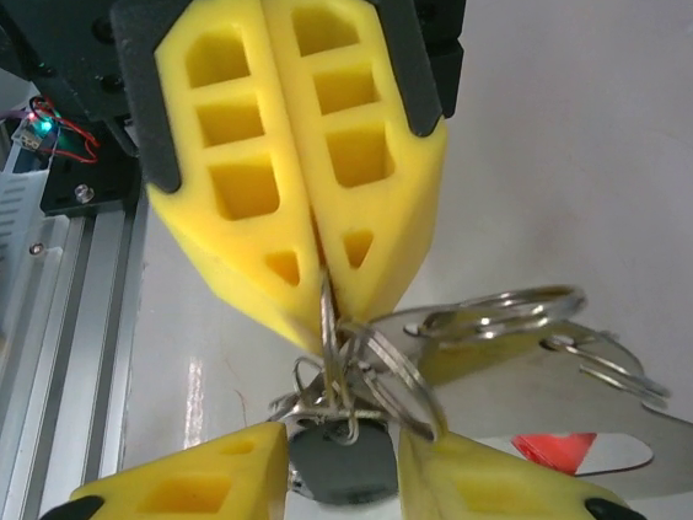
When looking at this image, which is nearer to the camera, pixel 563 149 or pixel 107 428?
pixel 107 428

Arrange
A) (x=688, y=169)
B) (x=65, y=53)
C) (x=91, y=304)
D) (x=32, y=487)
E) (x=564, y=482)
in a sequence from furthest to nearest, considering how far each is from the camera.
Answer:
(x=688, y=169) > (x=91, y=304) > (x=32, y=487) > (x=65, y=53) > (x=564, y=482)

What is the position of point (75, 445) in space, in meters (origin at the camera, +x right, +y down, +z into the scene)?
(-0.147, 0.100, 0.253)

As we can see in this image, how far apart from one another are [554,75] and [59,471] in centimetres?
43.3

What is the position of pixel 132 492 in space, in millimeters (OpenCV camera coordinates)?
(-29, 32, 64)

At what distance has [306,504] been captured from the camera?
228 mm

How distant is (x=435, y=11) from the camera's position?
12.5 centimetres

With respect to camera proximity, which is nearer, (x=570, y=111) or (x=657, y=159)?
(x=657, y=159)

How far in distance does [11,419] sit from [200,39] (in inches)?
10.79

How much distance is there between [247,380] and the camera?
265 millimetres

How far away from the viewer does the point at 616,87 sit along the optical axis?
375mm

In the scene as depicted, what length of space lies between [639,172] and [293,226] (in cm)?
32.7

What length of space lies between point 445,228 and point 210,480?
0.264 meters

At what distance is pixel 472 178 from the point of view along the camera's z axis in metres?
0.335

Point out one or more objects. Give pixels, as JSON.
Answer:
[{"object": "red tag", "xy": [562, 446]}]

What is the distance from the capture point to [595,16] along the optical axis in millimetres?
429

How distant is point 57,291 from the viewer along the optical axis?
31.0cm

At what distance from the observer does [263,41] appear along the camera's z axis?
83mm
